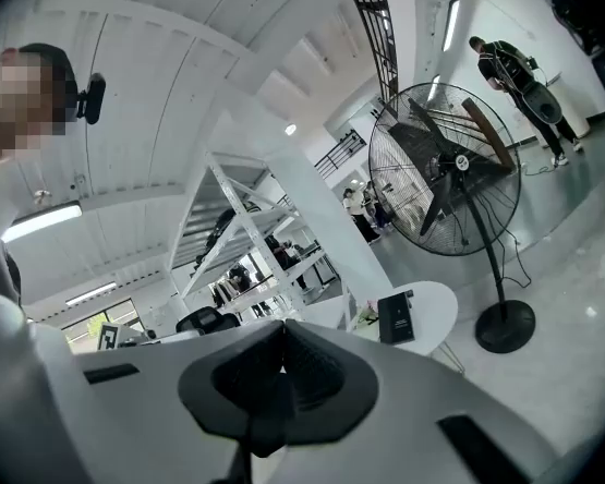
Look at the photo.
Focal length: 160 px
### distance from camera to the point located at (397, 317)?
52.9 cm

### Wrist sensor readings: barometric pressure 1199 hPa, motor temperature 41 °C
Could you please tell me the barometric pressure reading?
The barometric pressure reading is 1199 hPa.

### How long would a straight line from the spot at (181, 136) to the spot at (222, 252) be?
145.1 cm

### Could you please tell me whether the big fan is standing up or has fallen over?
Standing up

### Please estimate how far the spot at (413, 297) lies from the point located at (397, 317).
20.6 cm

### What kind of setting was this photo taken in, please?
A large white indoor workspace

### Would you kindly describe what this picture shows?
A tilted wide-angle view shows a bright white indoor space with a large black pedestal fan, a small white table holding a black object, a white metal frame, and several people, with dark gripper parts in the foreground.

